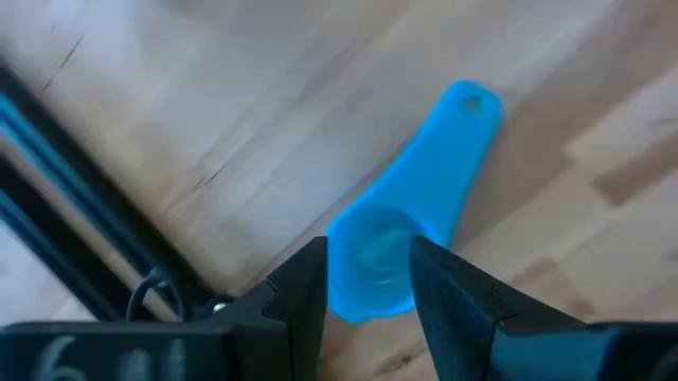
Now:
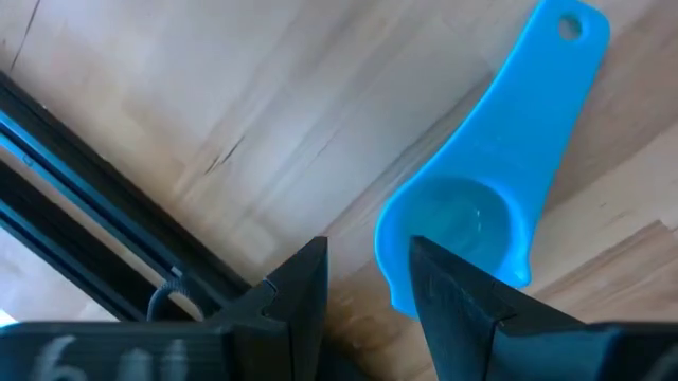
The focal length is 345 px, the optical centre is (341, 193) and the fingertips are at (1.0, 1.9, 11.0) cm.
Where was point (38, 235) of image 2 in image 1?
[36, 232]
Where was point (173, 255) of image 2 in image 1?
[154, 259]
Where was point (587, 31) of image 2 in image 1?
[485, 108]
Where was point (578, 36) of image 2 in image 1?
[479, 111]
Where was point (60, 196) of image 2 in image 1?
[63, 200]
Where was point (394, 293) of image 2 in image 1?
[338, 306]
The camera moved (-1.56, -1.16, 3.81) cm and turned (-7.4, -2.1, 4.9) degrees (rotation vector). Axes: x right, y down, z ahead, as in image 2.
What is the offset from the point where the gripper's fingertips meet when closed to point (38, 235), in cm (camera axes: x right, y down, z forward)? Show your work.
Same point in image 1: (36, 232)
Lens distortion: small
Without the rotation = (36, 232) rotated by (7.4, 2.1, -4.9) degrees = (63, 211)
Shift in x = 63 - 38 = 25 px
Pixels from centre = 63 - 341 = -278 px
Depth = (focal length * move right - pixels from centre * move ahead) / shift = (345 * (-1.56) - (-278) * 3.81) / 25 = (-538.2 - (-1059.18)) / 25 = 520.98 / 25 = 20.8 cm
Right of the camera: about -18.5 cm
Down from the camera: about 2.6 cm
Offset = (right, down, depth) - fingertips = (-18.5, 2.6, 20.8) - (1.0, 1.9, 11.0) = (-19.5, 0.7, 9.8) cm
Between the fingers? no
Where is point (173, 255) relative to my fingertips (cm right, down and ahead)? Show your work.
Same point in image 1: (154, 259)
Lens distortion: small
Without the rotation = (154, 259) rotated by (7.4, 2.1, -4.9) degrees = (178, 227)
Shift in y = 227 - 255 = -28 px
Pixels from centre = 227 - 193 = 34 px
Depth = (focal length * move down - pixels from centre * move ahead) / shift = (345 * (-1.16) - 34 * 3.81) / (-28) = (-400.2 - 129.54) / (-28) = -529.74 / (-28) = 18.9 cm
Right of the camera = (x - centre x) * depth / focal length = (173 - 341) * 18.9 / 345 = -9.2 cm
Down from the camera = (y - centre y) * depth / focal length = (255 - 193) * 18.9 / 345 = 3.4 cm
Offset = (right, down, depth) - fingertips = (-9.2, 3.4, 18.9) - (1.0, 1.9, 11.0) = (-10.2, 1.5, 7.9) cm
Between the fingers? no
